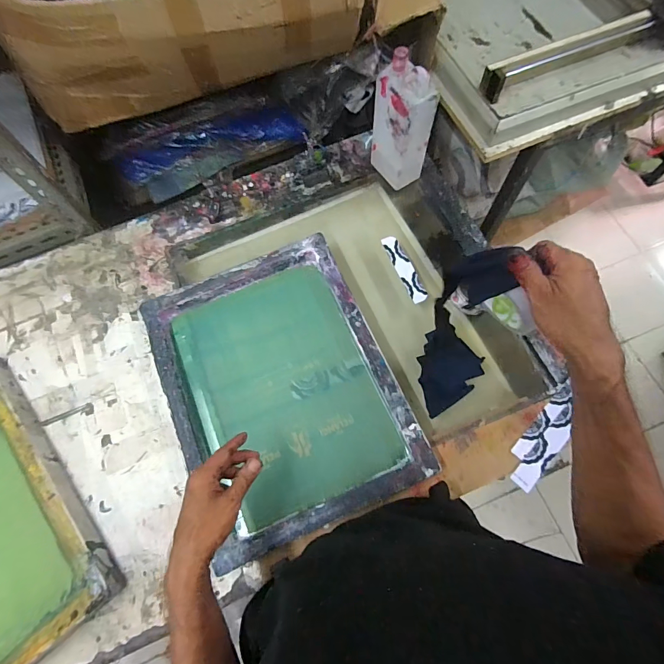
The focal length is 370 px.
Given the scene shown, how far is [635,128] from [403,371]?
141.6 cm

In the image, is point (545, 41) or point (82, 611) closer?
point (82, 611)

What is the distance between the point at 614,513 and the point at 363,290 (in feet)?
1.637

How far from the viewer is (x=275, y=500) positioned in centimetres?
56.6

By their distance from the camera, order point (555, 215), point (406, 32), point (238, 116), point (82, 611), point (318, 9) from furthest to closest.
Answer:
1. point (555, 215)
2. point (238, 116)
3. point (406, 32)
4. point (318, 9)
5. point (82, 611)

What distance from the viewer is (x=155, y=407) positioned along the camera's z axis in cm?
63.3

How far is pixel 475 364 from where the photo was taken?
0.600 metres

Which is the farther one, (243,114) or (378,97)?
(243,114)

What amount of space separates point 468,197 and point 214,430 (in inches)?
48.56

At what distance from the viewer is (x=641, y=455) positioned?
34.1 centimetres

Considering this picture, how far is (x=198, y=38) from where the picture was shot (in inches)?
22.19

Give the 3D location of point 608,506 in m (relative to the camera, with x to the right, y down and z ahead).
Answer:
(0.267, 0.169, 0.356)

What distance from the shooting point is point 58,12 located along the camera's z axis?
19.80 inches

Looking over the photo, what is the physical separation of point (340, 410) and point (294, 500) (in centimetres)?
15.5

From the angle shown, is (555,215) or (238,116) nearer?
(238,116)

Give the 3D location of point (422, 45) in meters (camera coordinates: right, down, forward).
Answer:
(0.204, -0.650, 0.836)

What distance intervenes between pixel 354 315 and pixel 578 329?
1.134ft

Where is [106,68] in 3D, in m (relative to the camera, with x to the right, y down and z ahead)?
(-0.361, -0.422, 0.591)

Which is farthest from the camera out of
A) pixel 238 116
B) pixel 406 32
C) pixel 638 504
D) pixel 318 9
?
pixel 238 116

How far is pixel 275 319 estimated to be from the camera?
65.8cm

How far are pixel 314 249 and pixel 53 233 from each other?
0.522 m

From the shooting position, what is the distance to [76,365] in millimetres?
656

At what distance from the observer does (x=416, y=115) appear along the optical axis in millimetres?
585
